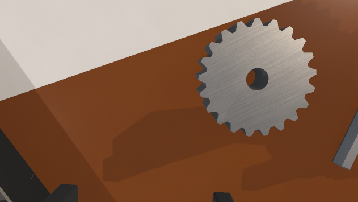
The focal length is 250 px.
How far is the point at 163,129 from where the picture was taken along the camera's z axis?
0.131 m

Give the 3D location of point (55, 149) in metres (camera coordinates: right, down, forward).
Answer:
(-0.065, 0.025, 0.132)

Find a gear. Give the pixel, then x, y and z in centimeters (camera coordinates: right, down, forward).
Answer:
(269, 83), at (3.9, -0.8, 10.8)

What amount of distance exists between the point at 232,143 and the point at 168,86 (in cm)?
4.5

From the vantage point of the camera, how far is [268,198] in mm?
137

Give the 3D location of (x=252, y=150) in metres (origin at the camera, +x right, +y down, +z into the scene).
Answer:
(0.039, 0.026, 0.133)

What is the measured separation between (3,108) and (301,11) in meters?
0.156

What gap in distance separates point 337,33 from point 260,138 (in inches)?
2.51

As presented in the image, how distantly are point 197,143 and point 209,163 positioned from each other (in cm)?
1.2

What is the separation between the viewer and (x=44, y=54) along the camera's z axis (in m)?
0.126

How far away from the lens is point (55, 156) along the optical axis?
0.133 meters

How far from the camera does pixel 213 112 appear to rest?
4.91 inches

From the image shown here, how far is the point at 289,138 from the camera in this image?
13.2 cm

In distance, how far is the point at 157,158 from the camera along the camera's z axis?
0.133m

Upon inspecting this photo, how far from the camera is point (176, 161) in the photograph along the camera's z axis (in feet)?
0.438
